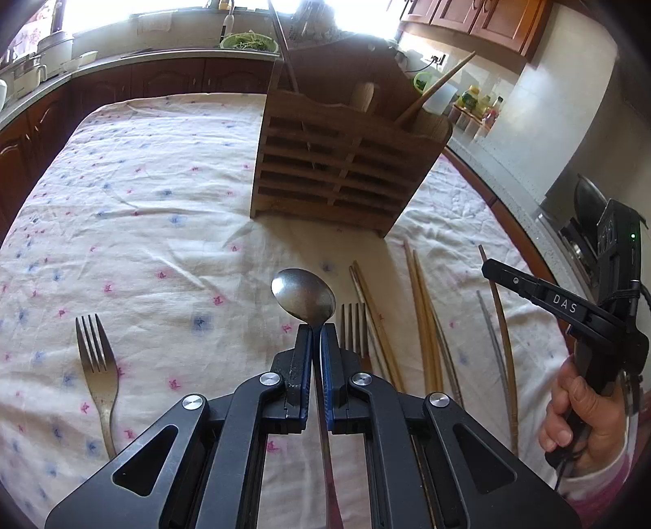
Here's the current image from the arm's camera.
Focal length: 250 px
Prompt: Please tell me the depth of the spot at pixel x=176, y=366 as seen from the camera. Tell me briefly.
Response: The range from the camera to the spot at pixel x=176, y=366 is 0.128 metres.

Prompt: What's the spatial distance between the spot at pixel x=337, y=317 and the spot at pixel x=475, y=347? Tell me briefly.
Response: The spot at pixel x=337, y=317 and the spot at pixel x=475, y=347 are 0.151 metres apart.

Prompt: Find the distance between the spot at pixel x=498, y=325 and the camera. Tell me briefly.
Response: The spot at pixel x=498, y=325 appears at a camera distance of 0.230 metres.

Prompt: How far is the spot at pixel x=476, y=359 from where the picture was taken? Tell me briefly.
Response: Relative to the camera, the spot at pixel x=476, y=359 sits at a depth of 0.193 metres.

